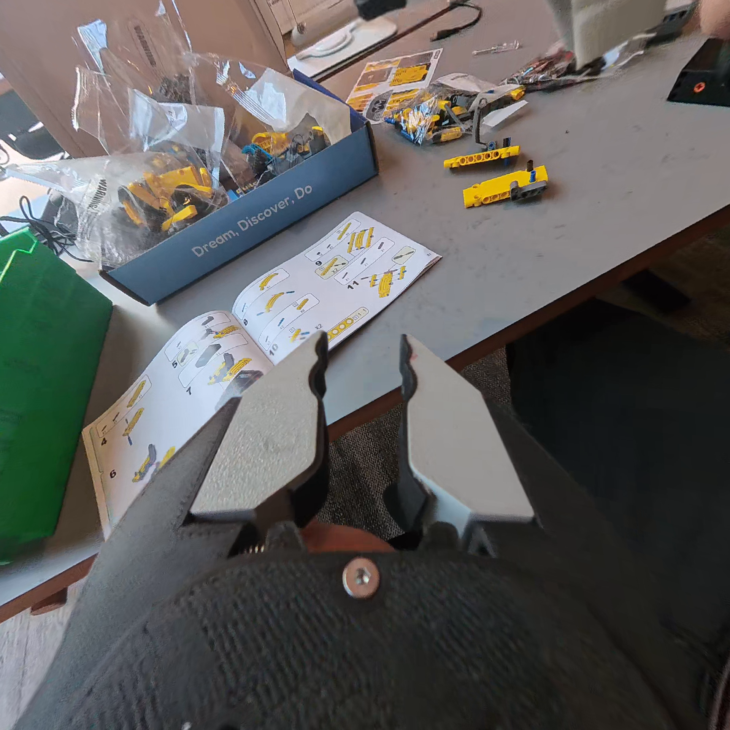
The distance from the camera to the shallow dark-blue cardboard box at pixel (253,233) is fourteen inches.
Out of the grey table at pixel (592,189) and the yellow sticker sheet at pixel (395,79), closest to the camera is the grey table.
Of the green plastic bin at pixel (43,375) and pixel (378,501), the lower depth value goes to the green plastic bin at pixel (43,375).
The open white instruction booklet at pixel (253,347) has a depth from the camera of eleven inches.
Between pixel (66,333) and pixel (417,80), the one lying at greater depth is pixel (417,80).
